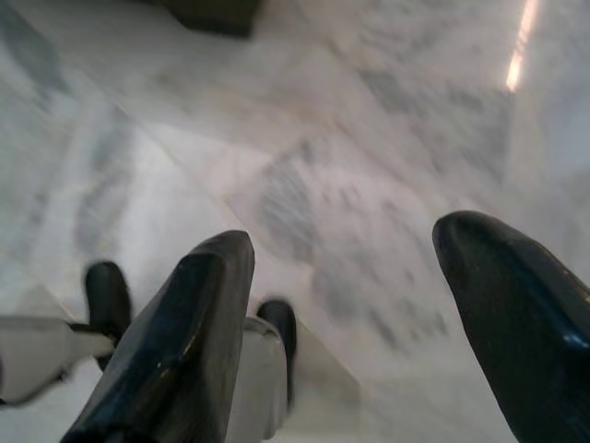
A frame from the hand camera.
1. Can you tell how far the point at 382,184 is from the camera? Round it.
65 cm.
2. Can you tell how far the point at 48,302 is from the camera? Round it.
65 cm.
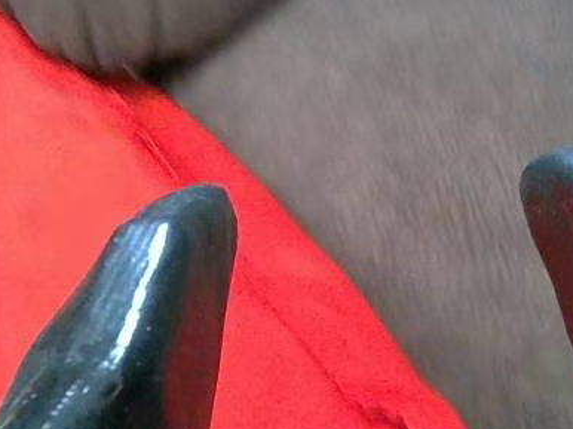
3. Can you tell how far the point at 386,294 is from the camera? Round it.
18 cm.
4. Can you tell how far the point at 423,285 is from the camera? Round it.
18 cm.
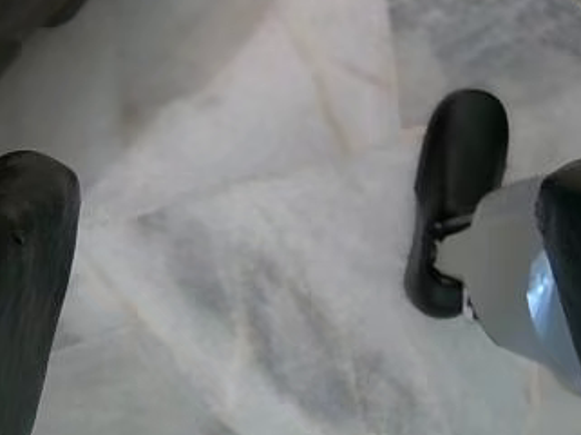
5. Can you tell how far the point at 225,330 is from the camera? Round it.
67 cm.
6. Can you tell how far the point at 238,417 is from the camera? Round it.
68 cm.
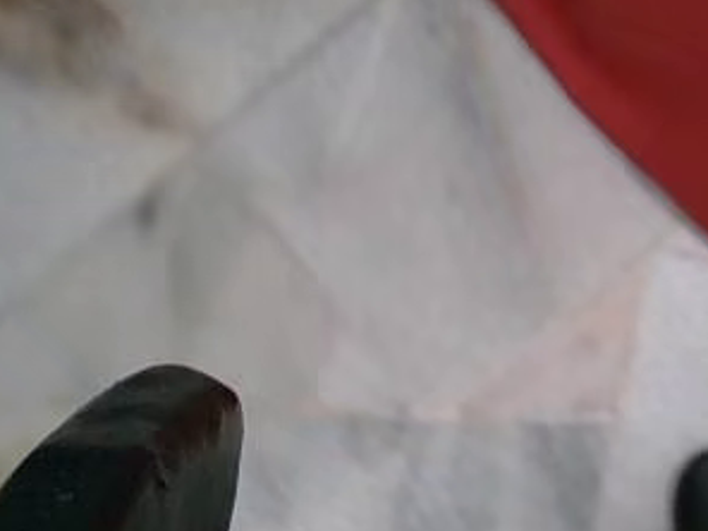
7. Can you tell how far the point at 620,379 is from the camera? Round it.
62 cm.
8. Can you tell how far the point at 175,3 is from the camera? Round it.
74 cm.
